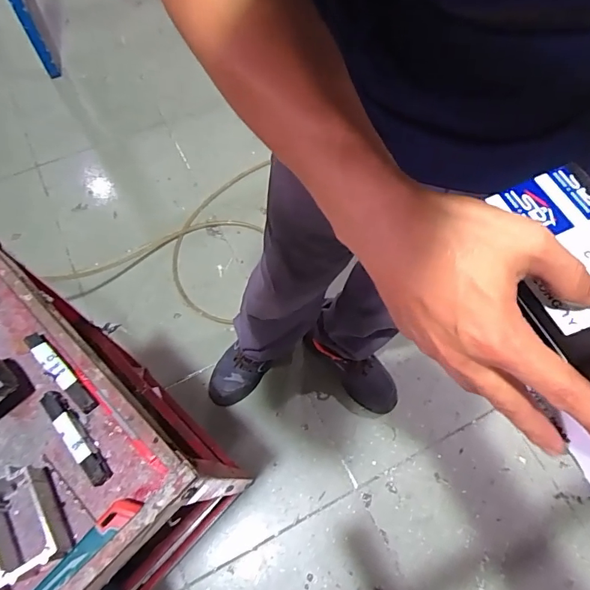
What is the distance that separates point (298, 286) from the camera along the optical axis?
2.064 feet

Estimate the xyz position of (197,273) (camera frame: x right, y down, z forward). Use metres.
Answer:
(-0.259, -0.058, 1.211)

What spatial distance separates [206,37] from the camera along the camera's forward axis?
0.270 metres

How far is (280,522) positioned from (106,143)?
1.164 meters

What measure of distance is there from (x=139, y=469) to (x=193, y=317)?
0.769 meters

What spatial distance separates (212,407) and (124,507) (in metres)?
0.691

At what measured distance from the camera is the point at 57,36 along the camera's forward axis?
1535 millimetres

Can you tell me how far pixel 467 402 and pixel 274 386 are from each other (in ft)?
1.517

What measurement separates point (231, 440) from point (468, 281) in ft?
2.970

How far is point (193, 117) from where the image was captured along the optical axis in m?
1.450

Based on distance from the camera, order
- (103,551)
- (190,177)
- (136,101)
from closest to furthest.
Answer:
(103,551) < (190,177) < (136,101)

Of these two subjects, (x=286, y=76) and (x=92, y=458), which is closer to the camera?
(x=286, y=76)

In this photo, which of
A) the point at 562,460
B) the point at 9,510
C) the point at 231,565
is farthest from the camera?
the point at 562,460

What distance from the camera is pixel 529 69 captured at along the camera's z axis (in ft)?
1.019

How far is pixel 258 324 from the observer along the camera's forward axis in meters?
0.850

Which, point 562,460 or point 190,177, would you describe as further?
point 190,177

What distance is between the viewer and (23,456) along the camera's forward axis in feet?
1.348

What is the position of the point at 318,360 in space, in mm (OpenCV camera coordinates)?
(57, 162, 1134)

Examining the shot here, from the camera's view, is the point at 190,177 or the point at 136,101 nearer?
the point at 190,177

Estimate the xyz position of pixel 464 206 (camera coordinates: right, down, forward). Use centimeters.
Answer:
(8.4, -4.4, 22.7)

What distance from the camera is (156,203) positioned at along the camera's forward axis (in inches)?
51.55

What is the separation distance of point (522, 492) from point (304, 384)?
533 mm

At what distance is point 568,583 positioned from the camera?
0.928m
